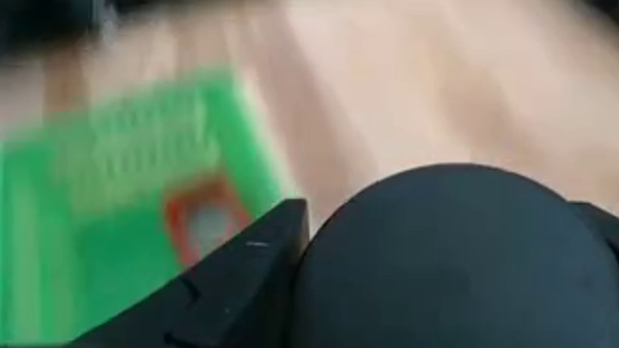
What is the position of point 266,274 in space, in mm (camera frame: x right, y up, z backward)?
(-5, -12, -79)

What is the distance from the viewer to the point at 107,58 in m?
0.440

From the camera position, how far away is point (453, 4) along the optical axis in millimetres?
424

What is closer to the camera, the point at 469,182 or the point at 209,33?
the point at 469,182

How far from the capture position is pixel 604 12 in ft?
1.241

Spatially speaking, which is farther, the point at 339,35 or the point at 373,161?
the point at 339,35

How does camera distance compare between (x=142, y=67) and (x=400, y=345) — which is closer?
(x=400, y=345)

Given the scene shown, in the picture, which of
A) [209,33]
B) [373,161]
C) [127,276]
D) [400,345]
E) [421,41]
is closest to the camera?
[400,345]

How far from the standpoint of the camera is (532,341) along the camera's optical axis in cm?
7.3

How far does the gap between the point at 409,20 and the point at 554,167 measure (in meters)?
0.159

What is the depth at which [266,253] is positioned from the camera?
8.4cm

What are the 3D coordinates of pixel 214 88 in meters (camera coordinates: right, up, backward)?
(-0.047, 0.043, -0.317)

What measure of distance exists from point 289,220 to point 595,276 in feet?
0.147

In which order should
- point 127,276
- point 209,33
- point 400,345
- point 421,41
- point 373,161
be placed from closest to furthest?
1. point 400,345
2. point 127,276
3. point 373,161
4. point 421,41
5. point 209,33

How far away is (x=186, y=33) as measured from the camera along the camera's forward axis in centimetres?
44.7

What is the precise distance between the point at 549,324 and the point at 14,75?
0.442 m

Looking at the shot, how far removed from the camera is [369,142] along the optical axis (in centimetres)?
34.6

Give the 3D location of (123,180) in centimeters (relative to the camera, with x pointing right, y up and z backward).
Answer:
(-9.6, -0.3, -33.7)

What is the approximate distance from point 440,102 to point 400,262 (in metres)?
0.293

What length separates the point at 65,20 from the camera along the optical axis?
45.3 centimetres

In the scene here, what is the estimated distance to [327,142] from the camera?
1.153 feet

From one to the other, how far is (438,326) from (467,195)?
1.8 cm

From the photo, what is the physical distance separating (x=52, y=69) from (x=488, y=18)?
299mm
